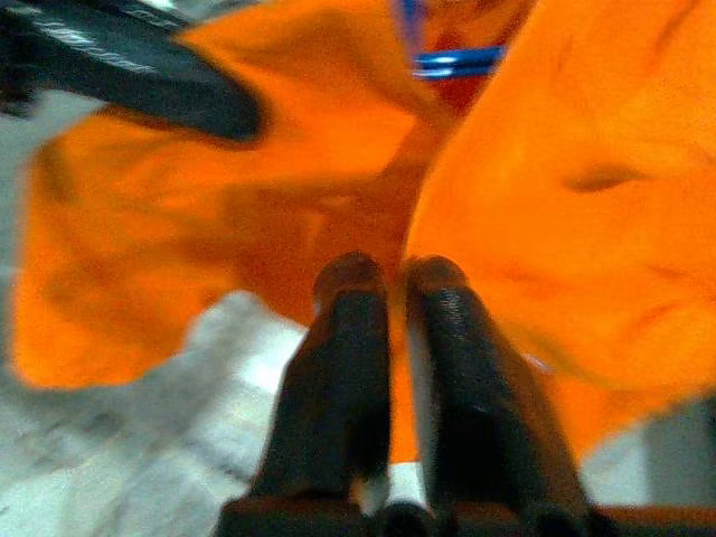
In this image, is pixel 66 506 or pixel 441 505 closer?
pixel 441 505

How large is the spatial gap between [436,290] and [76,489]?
860 mm

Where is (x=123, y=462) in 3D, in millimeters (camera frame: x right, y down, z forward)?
(-388, 326, 737)

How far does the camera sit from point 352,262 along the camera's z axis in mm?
90

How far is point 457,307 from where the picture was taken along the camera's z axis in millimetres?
72

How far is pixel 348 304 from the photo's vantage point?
0.072 metres

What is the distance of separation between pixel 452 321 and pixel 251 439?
0.788m

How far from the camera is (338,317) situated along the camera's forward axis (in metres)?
0.069

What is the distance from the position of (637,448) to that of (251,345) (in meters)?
0.762

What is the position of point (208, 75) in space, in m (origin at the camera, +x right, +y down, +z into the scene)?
(-0.044, -0.055, 0.132)

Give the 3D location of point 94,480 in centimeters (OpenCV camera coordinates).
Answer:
(-42.5, 34.7, 72.0)

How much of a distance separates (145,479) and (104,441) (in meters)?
0.100

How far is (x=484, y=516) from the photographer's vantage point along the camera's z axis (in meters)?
0.062

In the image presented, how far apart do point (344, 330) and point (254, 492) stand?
1.01 inches

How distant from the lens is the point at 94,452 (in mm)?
743

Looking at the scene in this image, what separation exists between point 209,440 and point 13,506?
0.293 m

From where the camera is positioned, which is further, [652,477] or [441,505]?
[652,477]

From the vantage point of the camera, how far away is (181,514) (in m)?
0.703

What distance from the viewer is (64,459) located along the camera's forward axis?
73.4 cm

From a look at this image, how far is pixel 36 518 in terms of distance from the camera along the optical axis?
68.6 cm
